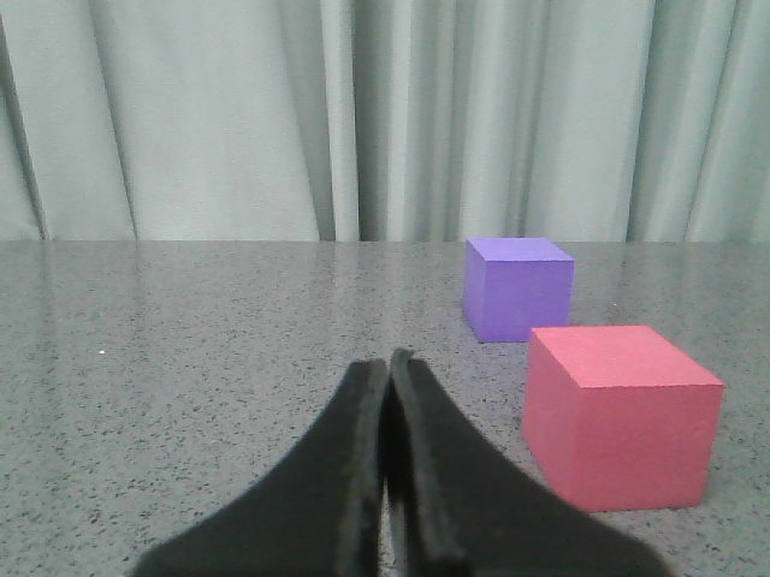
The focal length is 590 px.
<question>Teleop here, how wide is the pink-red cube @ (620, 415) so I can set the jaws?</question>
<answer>around 8.7 centimeters</answer>
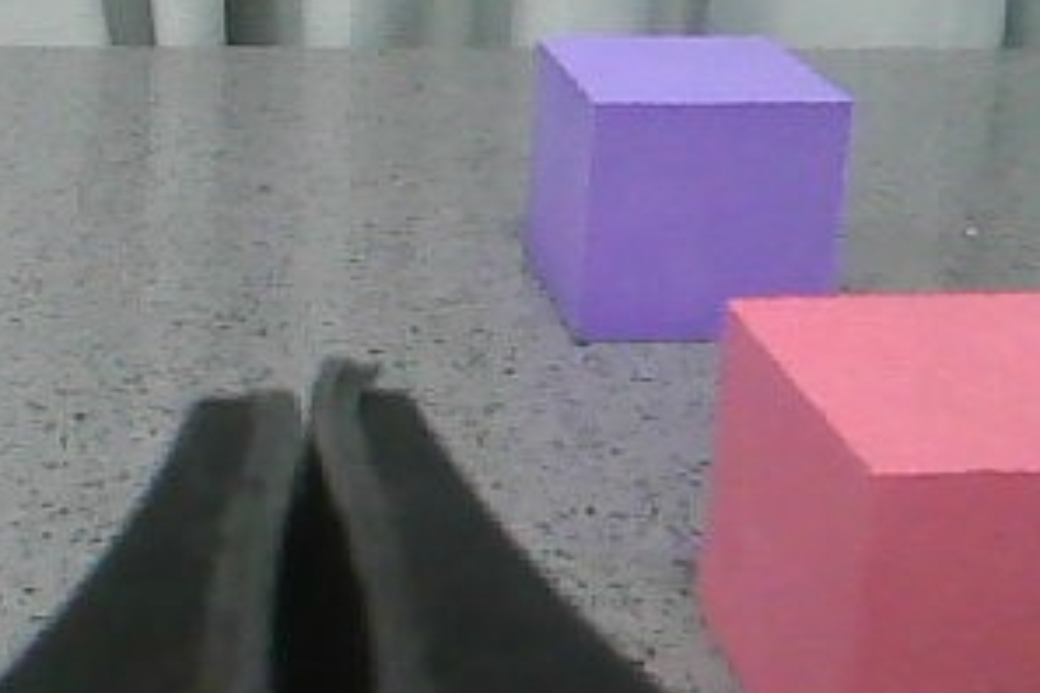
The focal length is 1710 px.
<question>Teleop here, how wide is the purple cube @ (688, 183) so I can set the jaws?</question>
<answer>around 7.9 centimeters</answer>
